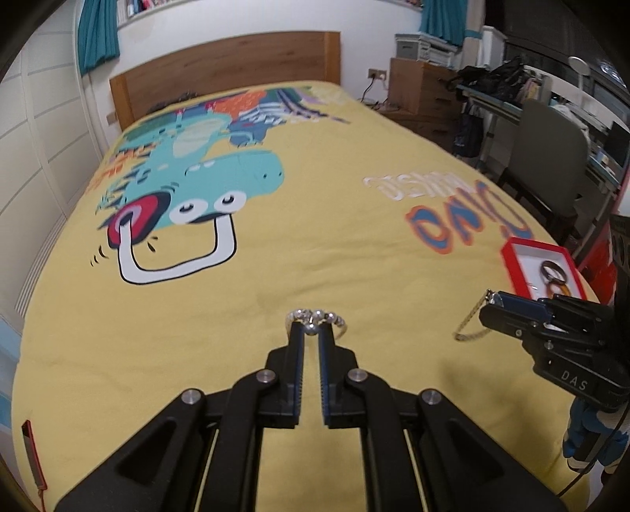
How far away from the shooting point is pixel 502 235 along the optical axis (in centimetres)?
37.3

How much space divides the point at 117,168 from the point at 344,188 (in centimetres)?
91.0

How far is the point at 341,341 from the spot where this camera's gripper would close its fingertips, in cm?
14.9

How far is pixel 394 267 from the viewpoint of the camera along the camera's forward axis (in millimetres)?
333

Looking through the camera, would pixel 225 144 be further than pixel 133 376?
Yes

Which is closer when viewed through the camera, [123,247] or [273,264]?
[273,264]

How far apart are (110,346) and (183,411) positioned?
33.1cm

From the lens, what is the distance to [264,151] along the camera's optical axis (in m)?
0.619

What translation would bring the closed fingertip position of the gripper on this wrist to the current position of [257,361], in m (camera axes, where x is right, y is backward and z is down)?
(-0.061, -0.123, 0.073)

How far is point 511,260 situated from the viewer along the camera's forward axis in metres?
0.318

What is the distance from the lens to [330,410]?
0.068 metres

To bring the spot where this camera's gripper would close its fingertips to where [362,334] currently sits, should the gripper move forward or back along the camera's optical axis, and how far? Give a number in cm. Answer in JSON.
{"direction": "forward", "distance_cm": 14.2}

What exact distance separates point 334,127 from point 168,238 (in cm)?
69.4

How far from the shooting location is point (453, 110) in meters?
1.348

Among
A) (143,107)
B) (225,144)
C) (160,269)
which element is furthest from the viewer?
(143,107)

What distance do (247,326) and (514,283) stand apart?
1.391 ft

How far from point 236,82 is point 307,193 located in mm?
1344

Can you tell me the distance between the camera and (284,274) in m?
0.329

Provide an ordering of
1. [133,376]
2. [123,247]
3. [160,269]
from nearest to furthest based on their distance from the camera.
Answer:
[133,376] → [160,269] → [123,247]

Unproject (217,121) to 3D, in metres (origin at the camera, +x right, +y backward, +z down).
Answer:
(-0.426, -0.893, -0.652)

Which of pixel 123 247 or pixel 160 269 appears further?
pixel 123 247

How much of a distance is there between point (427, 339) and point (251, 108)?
1186 millimetres

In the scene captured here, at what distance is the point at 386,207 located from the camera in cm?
42.3

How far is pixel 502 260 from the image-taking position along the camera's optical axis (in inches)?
13.41

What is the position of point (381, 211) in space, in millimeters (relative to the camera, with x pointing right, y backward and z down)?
(124, -415, -98)

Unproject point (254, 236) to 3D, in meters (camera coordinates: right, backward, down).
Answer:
(-0.093, -0.377, -0.047)

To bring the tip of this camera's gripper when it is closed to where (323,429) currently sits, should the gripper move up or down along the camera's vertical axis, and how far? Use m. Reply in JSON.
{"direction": "down", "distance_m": 0.132}
